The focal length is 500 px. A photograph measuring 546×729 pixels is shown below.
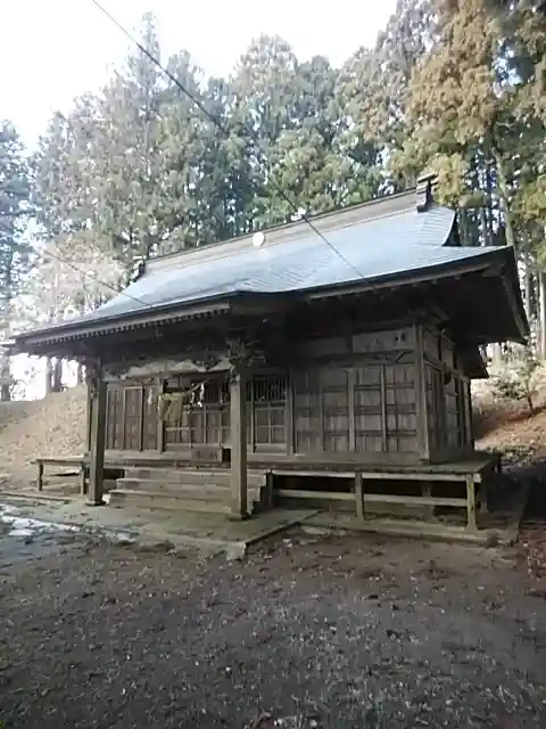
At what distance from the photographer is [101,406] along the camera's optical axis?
8359 mm

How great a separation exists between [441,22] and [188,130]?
12655mm

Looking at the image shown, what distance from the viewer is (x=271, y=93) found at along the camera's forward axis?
81.1 feet

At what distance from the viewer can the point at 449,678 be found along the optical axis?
8.77 feet

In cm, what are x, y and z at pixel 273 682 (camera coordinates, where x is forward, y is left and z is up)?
(264, 0, -167)

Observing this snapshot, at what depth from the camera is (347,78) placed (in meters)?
20.5

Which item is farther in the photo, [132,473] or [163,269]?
[163,269]

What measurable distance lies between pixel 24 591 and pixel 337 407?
16.0 feet

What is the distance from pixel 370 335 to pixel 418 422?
145 cm

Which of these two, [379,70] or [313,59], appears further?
[313,59]

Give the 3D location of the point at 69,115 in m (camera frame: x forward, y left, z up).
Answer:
(22.98, 9.28, 11.36)

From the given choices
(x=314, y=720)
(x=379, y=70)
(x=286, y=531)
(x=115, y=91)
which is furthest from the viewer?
(x=115, y=91)

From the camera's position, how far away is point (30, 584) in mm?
4488

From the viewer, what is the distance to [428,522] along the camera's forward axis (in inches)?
256

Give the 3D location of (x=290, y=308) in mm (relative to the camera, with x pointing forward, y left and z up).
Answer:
(7031, -246, 787)

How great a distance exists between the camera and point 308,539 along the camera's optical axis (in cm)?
608

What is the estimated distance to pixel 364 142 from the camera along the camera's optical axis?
21.0 meters

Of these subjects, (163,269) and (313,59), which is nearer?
(163,269)

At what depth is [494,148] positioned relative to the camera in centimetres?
1582

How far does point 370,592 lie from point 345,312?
14.3 feet

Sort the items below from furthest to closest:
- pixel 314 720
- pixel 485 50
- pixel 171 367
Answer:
pixel 485 50 → pixel 171 367 → pixel 314 720

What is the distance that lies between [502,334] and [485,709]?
8555 millimetres

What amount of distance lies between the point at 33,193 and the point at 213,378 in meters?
18.5
